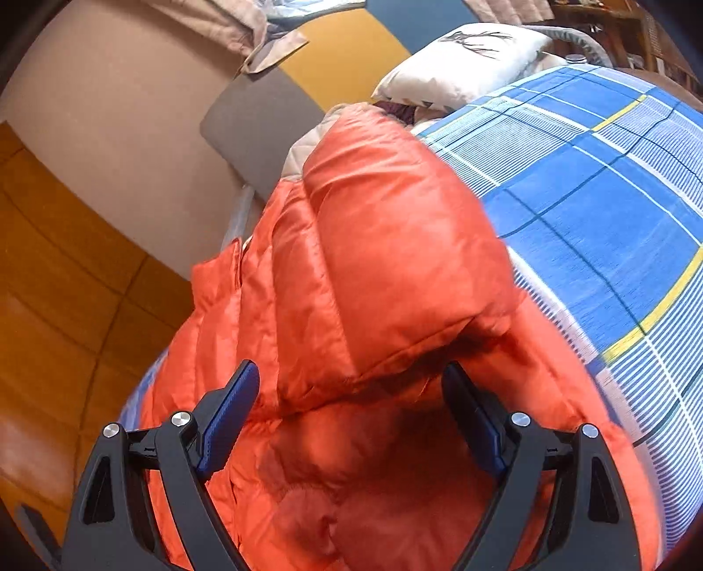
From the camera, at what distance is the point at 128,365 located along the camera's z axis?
36.02 inches

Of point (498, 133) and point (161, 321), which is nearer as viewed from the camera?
point (498, 133)

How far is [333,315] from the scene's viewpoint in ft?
0.362

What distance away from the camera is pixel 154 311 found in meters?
1.197

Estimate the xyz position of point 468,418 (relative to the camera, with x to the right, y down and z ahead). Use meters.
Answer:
(0.040, 0.043, 0.081)

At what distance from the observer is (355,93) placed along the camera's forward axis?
2.373 ft

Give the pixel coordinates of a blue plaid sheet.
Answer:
(615, 211)

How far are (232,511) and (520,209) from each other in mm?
318

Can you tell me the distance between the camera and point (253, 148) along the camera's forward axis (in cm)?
80.7

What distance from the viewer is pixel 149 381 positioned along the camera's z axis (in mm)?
491

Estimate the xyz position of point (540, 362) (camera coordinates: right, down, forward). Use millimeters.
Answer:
(76, 28, 88)

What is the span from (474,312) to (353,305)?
46 millimetres

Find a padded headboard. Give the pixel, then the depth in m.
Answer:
(281, 119), 0.758 m

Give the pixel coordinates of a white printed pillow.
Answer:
(462, 66)

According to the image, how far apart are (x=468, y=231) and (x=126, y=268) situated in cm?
167.9

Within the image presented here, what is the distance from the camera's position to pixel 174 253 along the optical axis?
4.551ft

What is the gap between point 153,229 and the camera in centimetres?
123.7

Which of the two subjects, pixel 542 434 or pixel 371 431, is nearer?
pixel 542 434

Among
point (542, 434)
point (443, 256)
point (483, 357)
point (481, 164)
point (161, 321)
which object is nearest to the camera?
point (542, 434)

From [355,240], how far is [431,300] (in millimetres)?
42
